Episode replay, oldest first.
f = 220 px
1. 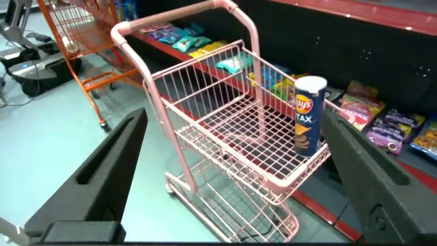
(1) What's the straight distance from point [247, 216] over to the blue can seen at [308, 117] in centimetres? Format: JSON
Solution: {"estimate_cm": 72.5}
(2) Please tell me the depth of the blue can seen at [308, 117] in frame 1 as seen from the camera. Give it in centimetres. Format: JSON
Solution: {"estimate_cm": 53.0}
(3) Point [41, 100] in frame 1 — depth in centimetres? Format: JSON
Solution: {"estimate_cm": 191.4}
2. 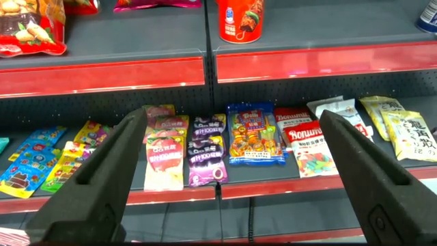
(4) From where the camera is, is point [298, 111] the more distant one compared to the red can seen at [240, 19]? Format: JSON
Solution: {"estimate": true}
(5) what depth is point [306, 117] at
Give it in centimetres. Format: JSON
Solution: {"estimate_cm": 73.8}
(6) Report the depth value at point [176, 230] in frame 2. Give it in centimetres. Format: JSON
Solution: {"estimate_cm": 92.1}
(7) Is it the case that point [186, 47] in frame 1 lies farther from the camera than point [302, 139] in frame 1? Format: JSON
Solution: {"estimate": true}
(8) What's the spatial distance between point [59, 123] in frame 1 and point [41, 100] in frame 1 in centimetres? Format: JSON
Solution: {"estimate_cm": 42.8}
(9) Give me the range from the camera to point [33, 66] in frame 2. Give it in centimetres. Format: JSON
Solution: {"estimate_cm": 30.6}
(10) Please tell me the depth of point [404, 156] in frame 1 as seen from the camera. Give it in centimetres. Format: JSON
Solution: {"estimate_cm": 71.7}
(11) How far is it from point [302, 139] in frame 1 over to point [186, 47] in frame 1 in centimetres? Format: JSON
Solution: {"estimate_cm": 94.2}
